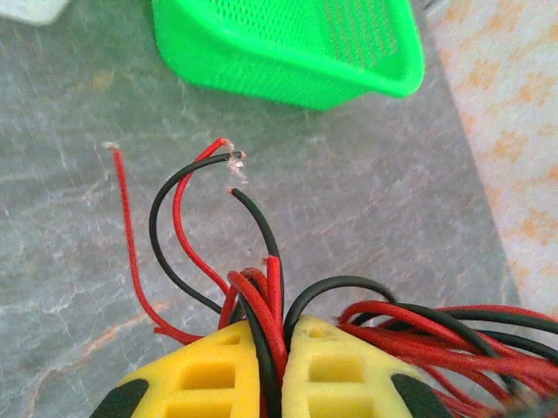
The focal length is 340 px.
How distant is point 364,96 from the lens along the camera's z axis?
17.11 inches

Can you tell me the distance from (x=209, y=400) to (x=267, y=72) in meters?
0.25

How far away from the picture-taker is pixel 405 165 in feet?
1.45

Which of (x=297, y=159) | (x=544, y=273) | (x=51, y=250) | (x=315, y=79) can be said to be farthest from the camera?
(x=544, y=273)

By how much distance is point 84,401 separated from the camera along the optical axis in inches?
7.50

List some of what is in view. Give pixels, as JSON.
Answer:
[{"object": "green basket", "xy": [288, 44]}]

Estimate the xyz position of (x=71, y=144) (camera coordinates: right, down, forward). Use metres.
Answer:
(-0.134, -0.043, 0.224)

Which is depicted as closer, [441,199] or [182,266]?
[182,266]

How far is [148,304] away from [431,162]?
41.9 centimetres

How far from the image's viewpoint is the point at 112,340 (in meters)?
0.21

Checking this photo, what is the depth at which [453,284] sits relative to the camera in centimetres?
42.8

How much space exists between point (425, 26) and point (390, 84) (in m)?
0.43

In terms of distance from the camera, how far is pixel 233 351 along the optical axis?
0.238ft

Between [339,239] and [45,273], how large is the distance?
24.2 centimetres

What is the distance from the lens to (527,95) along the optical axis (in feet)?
1.83

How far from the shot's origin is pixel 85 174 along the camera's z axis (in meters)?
0.22

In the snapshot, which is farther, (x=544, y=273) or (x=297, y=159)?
(x=544, y=273)

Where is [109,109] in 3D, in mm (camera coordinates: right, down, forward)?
(-119, -73, 245)
